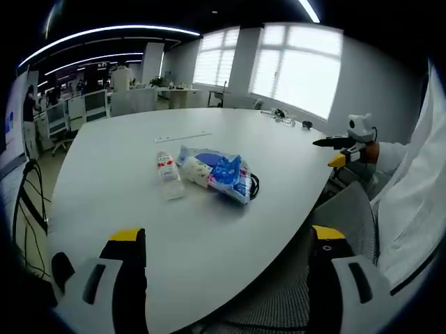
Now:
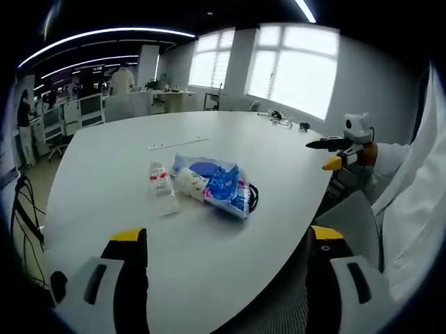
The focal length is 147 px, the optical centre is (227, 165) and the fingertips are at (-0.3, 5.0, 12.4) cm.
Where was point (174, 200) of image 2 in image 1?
[180, 185]
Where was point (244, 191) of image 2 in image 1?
[246, 179]
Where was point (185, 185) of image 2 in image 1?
[191, 172]
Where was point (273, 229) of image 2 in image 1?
[273, 217]
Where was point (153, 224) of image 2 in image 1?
[158, 209]
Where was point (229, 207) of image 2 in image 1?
[231, 192]
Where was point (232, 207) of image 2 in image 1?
[234, 192]
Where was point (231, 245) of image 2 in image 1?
[232, 230]
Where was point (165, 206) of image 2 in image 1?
[171, 191]
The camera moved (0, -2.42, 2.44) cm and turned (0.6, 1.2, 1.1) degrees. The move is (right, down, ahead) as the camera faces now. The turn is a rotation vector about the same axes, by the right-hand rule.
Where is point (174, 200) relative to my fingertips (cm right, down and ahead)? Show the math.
Match in image 1: (180, 185)
Lens distortion: too large to triangulate
Estimated depth ≈ 30.3 cm
Right of the camera ≈ -11.6 cm
Down from the camera ≈ 7.5 cm
Offset = (right, down, depth) − fingertips = (-11.6, 7.5, 30.3) − (-0.3, 5.0, 12.4) = (-11.3, 2.5, 17.9) cm
Between the fingers? no
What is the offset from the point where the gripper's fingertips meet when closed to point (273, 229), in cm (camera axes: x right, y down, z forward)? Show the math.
Match in image 1: (273, 217)
Lens distortion: too large to triangulate
Estimated depth ≈ 31.2 cm
Right of the camera ≈ 10.9 cm
Down from the camera ≈ 15.2 cm
Offset = (right, down, depth) − fingertips = (10.9, 15.2, 31.2) − (-0.3, 5.0, 12.4) = (11.2, 10.2, 18.8) cm
Between the fingers? no
